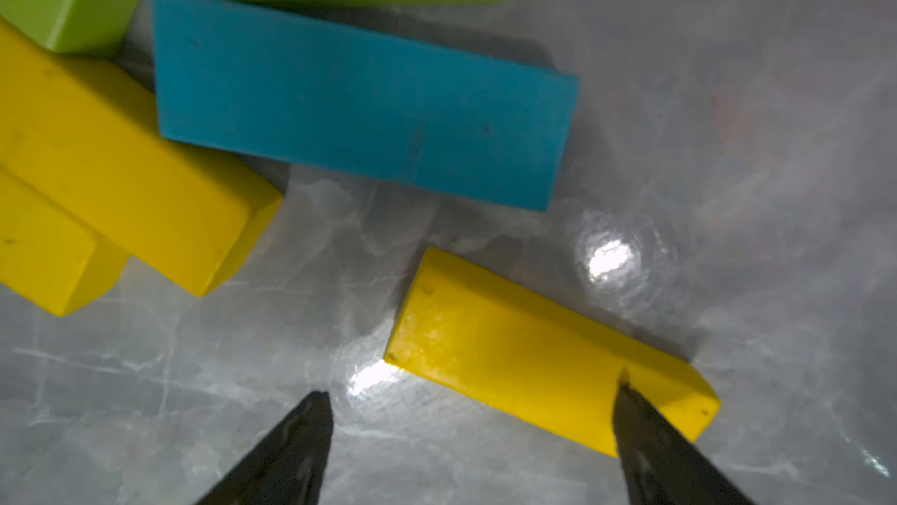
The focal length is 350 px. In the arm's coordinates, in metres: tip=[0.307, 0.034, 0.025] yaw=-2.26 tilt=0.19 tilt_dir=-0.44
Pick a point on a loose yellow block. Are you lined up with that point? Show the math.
Loose yellow block: at (541, 366)
Where the gripper would land: (460, 404)
Error right in the image: about 0.022 m
Error up in the image: about 0.012 m
Image right, in the arm's axes = (cos(yaw), sin(yaw)) = (cos(-2.26), sin(-2.26)) = (-0.636, -0.772)
Image up, in the arm's axes = (-sin(yaw), cos(yaw)) = (0.772, -0.636)
Move = error right * image right + error up * image up = 0.022 * (-0.636, -0.772) + 0.012 * (0.772, -0.636) = (-0.005, -0.025) m
New position = tip + move = (0.307, 0.034) + (-0.005, -0.025) = (0.302, 0.009) m
Length of the move = sqrt((-0.005)^2 + (-0.025)^2) = 0.025 m
Lined up (within 0.02 m)? 0.025 >= 0.02, so no
